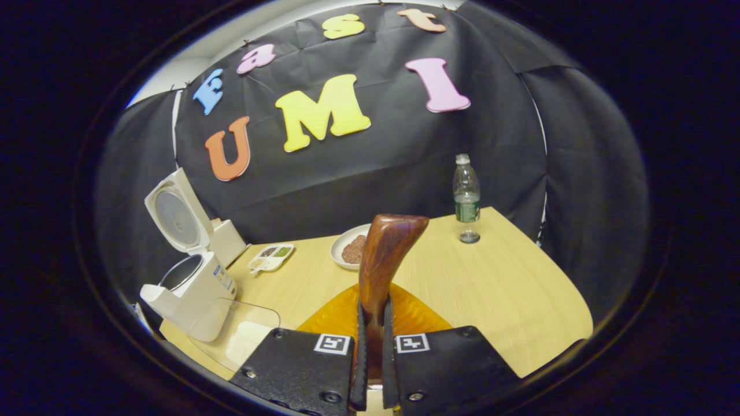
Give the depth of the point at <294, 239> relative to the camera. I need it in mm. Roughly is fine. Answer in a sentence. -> It's 773 mm away.
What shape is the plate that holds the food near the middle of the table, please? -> Round
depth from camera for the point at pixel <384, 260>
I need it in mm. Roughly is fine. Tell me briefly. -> 92 mm.
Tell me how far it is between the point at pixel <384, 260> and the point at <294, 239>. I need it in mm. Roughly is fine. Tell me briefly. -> Somewhere around 773 mm.
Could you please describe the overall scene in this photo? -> A black gripper holds a glossy brown handle over a light wooden table. On the table are an open white appliance that looks like a rice cooker, a small divided dish, a plate of food and a clear bottle with a green label. Behind it, large letters spelling "Fast UMI" are fixed to a black cloth backdrop.
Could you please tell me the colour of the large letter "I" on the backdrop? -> Pink
